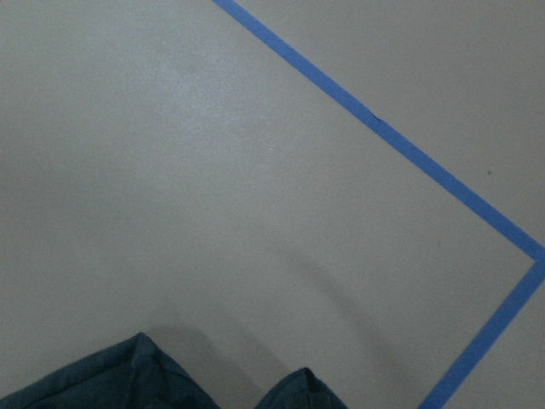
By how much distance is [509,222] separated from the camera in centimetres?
23.3

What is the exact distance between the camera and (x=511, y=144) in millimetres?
242

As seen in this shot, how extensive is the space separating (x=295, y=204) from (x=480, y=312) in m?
0.124

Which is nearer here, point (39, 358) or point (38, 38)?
point (39, 358)

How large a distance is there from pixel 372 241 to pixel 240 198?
8.5 cm

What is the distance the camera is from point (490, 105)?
249 millimetres

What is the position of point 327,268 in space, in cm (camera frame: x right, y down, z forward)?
(3.2, 3.9, 23.5)

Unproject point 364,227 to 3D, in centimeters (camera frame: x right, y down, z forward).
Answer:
(5.5, 1.4, 23.8)

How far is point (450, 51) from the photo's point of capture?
10.16 inches

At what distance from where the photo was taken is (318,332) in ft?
0.749

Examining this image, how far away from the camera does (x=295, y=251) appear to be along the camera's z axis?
238 millimetres

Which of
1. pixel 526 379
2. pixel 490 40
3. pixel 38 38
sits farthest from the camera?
pixel 38 38

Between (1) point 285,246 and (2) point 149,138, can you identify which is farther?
(2) point 149,138

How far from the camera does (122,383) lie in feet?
0.735

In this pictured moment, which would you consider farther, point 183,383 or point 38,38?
point 38,38

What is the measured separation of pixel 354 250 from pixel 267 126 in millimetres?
96

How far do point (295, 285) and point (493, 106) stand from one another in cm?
16.8

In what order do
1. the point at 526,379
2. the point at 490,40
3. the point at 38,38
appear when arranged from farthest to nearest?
1. the point at 38,38
2. the point at 490,40
3. the point at 526,379

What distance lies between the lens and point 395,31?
0.864 feet

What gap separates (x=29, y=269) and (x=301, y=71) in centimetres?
21.6

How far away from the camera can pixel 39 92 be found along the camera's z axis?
0.896ft

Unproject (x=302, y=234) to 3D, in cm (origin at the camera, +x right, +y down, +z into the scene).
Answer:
(1.8, 1.9, 24.0)

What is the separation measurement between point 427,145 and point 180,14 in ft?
0.631
